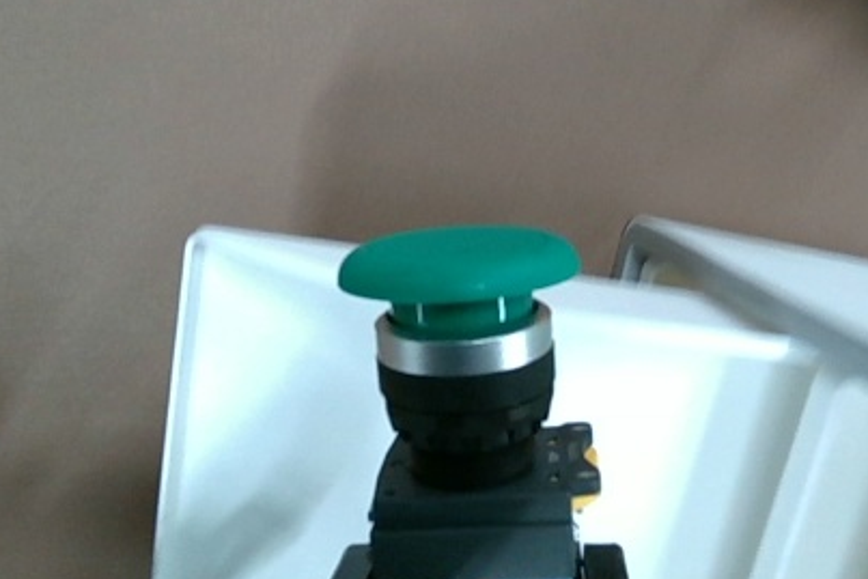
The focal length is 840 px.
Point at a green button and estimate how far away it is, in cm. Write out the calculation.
Position in the image: (457, 280)
Opposite edges: (339, 283), (556, 283)
Size in the image = 556 − 339 = 217 px
Real size ≈ 3.5 cm
Depth = focal length × real size / size in the image = 840 × 3.5 / 217 = 13.5 cm
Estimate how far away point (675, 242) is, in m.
0.329
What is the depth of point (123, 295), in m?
0.328
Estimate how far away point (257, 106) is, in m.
0.318
